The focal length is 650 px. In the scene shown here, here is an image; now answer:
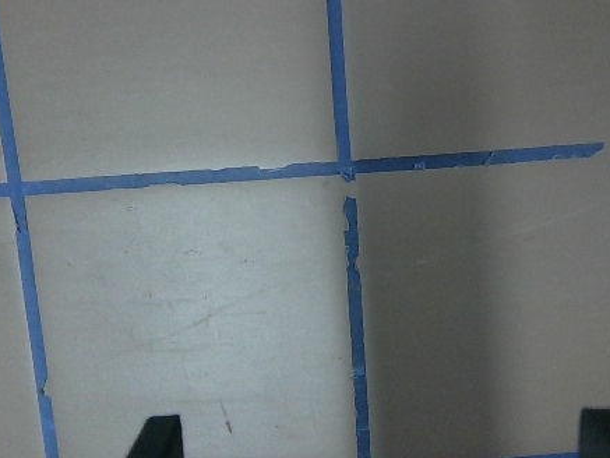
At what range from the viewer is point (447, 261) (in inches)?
18.81

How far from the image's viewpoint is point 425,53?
0.447 m

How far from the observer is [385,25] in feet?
1.455

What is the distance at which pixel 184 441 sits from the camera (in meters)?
0.513

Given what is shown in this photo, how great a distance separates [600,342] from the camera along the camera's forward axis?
19.19 inches

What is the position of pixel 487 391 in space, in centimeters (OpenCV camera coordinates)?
(14.0, 12.4, 49.8)

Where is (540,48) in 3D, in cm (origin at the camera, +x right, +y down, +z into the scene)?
(16.6, -12.7, 44.4)

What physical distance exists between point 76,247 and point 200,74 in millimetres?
157

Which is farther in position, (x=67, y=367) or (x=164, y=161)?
(x=67, y=367)

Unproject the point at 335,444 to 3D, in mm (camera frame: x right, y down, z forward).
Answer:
(24, 167, 511)

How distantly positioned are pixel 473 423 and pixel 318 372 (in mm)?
126

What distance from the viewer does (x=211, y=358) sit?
19.63 inches

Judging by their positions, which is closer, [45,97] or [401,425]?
[45,97]

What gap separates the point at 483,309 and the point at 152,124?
0.278 meters

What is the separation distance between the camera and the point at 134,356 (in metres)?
0.500

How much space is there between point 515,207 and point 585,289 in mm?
83

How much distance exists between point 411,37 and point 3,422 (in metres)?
0.422

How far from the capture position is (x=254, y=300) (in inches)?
19.22

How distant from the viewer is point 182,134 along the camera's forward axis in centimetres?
46.4

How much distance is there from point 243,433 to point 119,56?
0.972ft
